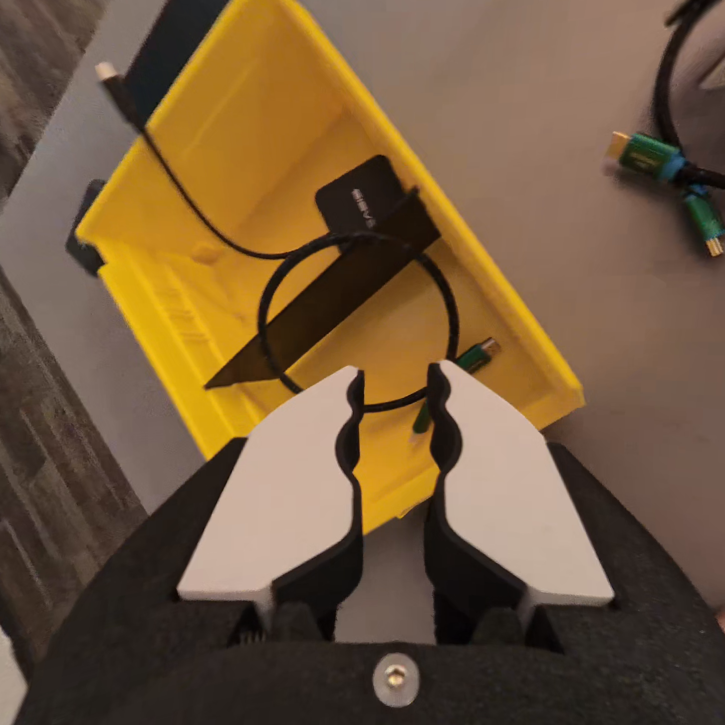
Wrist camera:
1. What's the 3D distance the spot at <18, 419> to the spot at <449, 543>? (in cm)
240 centimetres
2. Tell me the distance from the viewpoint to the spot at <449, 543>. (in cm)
7 centimetres
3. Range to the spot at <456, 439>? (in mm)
92 millimetres
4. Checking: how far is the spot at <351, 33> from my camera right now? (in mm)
334 millimetres
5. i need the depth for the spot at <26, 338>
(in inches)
74 inches
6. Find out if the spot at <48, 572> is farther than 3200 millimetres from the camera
no
